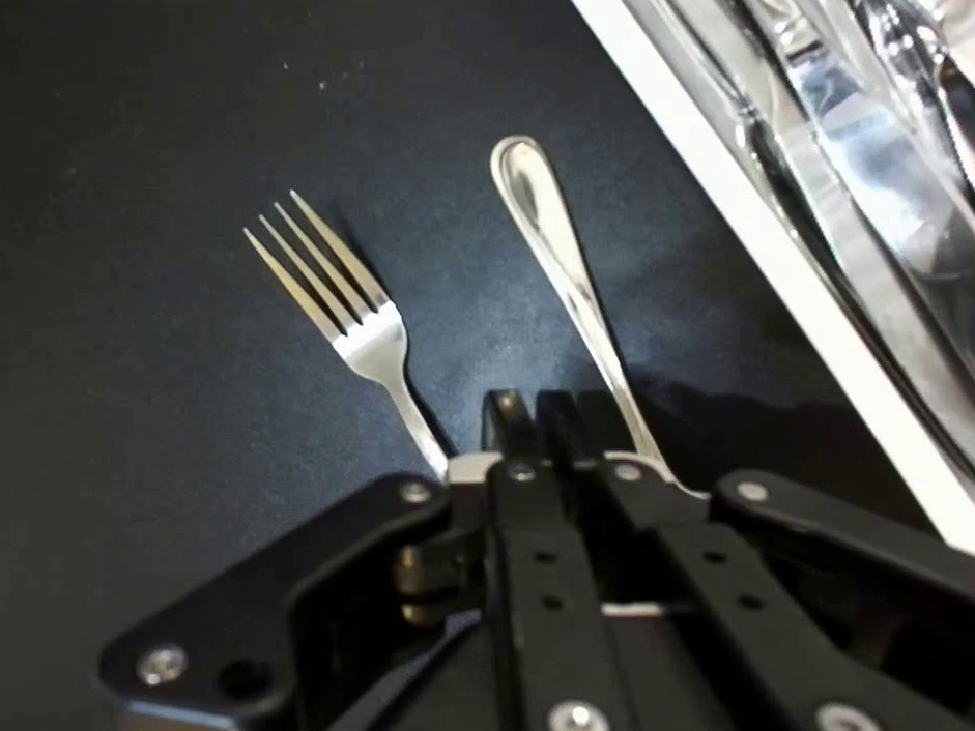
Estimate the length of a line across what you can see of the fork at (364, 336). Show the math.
Actual span ~ 2.4 cm
Edge pixels: (340, 356), (397, 310)
Apparent span = sqrt((397 - 340)**2 + (356 - 310)**2) = 73 px
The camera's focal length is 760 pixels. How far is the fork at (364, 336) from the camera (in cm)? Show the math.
Distance = focal length * actual span / apparent span = 760 * 2.4 / 73 = 25.0 cm
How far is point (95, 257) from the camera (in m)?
0.29
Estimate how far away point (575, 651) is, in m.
0.08
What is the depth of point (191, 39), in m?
0.27
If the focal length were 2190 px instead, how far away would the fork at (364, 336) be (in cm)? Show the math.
Distance = focal length * actual span / apparent span = 2190 * 2.4 / 73 = 72.0 cm
